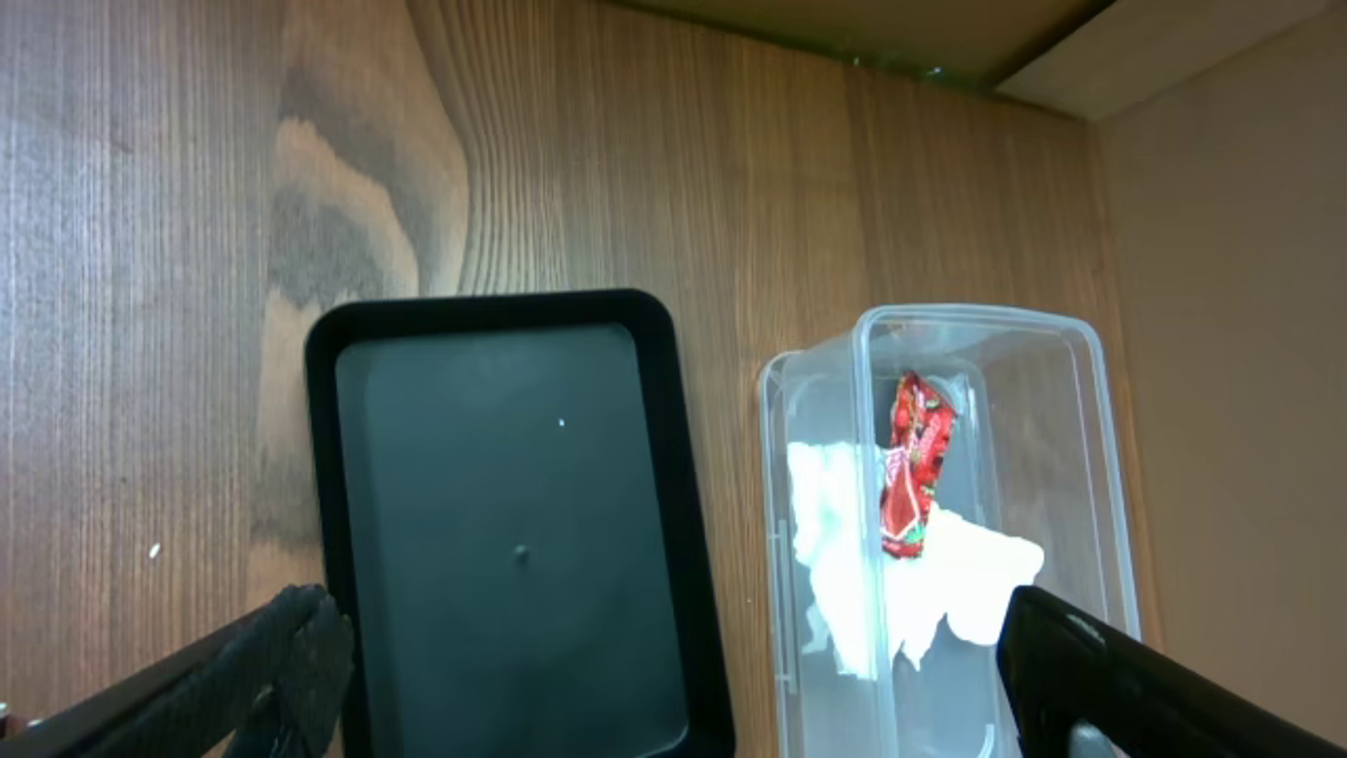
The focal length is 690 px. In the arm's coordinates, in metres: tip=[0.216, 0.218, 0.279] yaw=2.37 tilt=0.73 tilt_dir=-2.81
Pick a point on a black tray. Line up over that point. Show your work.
Black tray: at (512, 508)
Going straight down, the gripper lands at: (461, 534)
Error right in the picture: about 0.026 m
Error up in the picture: about 0.014 m
Picture right, in the arm's axes = (cos(yaw), sin(yaw)) = (cos(2.37), sin(2.37)) = (-0.717, 0.697)
Picture up, in the arm's axes = (-sin(yaw), cos(yaw)) = (-0.697, -0.717)
Move = error right * picture right + error up * picture up = 0.026 * (-0.717, 0.697) + 0.014 * (-0.697, -0.717) = (-0.028, 0.008) m
Target = tip + move = (0.216, 0.218) + (-0.028, 0.008) = (0.188, 0.226) m
Distance to move = sqrt((-0.028)^2 + 0.008^2) = 0.029 m
Lined up before the move (within 0.02 m)? 0.029 >= 0.02, so no
